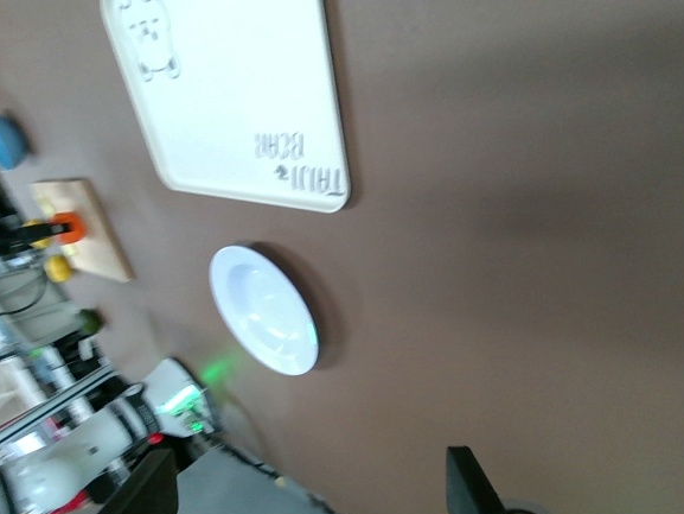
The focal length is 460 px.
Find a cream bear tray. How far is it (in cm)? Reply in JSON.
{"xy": [234, 94], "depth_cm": 53.6}
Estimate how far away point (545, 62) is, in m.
0.322
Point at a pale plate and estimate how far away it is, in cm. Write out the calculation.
Position in the image: (264, 311)
Edge pixels: (223, 249), (305, 372)
Apparent size = √((305 − 223)² + (372 − 249)²) = 148 px
Actual size ≈ 21.8 cm
Depth = focal length × actual size / apparent size = 460 × 21.8 / 148 = 67.8 cm
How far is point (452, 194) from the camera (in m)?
0.420
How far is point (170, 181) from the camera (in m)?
0.710
